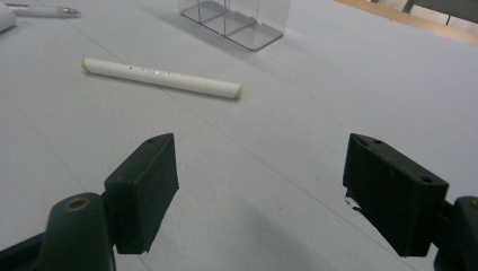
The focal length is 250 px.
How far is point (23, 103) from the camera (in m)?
0.195
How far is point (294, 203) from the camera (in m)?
0.153
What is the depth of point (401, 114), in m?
0.211
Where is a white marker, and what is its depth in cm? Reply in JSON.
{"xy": [194, 84], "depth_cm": 20.7}
